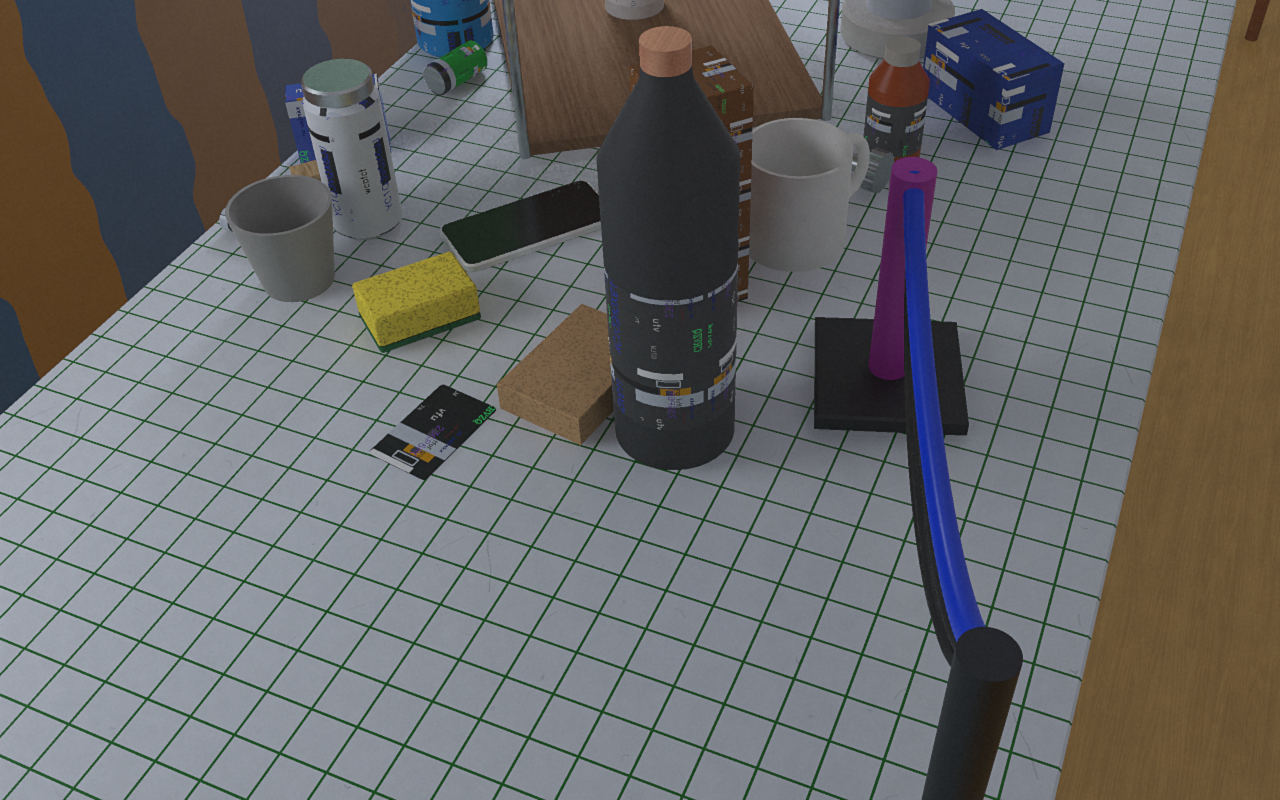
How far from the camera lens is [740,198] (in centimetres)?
98.0

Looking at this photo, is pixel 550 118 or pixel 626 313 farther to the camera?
pixel 550 118

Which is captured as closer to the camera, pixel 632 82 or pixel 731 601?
pixel 731 601

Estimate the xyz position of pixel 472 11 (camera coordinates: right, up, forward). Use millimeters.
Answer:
(-172, 400, 1327)

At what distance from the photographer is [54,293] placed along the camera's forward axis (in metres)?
1.388

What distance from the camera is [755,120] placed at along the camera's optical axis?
1236 millimetres

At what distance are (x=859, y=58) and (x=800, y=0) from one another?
14.1 cm

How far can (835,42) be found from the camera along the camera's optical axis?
118.9 cm

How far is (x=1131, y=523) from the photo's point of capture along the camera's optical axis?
1.931 m

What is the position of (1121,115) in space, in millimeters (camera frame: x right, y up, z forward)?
(460, 272, 1233)

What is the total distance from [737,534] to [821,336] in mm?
199

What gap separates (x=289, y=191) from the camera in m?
1.075

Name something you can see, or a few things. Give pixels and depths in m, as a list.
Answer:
- bottle (897, 100): 1.129 m
- cup (291, 252): 1.027 m

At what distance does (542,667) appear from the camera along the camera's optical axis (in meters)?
0.799

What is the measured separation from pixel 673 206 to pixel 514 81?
1.488 ft

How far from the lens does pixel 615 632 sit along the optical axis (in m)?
0.816

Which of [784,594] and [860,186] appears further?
[860,186]

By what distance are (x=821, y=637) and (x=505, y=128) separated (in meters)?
0.657
